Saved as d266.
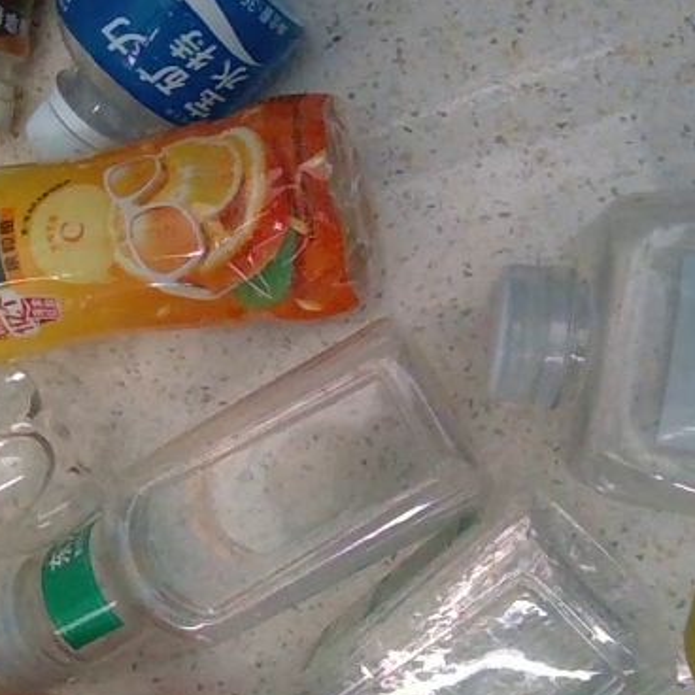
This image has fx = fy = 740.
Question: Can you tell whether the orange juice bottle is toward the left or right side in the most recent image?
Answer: left

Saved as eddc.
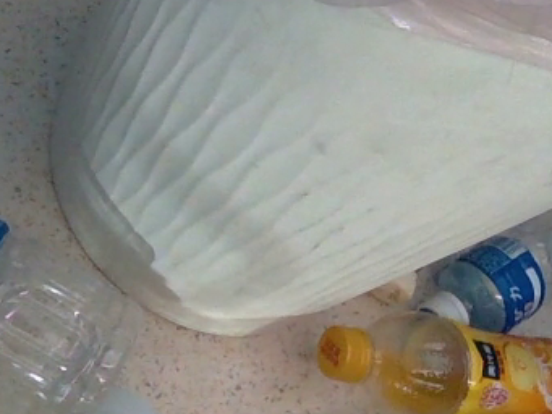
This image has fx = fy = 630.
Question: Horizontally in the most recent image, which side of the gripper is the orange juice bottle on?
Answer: right

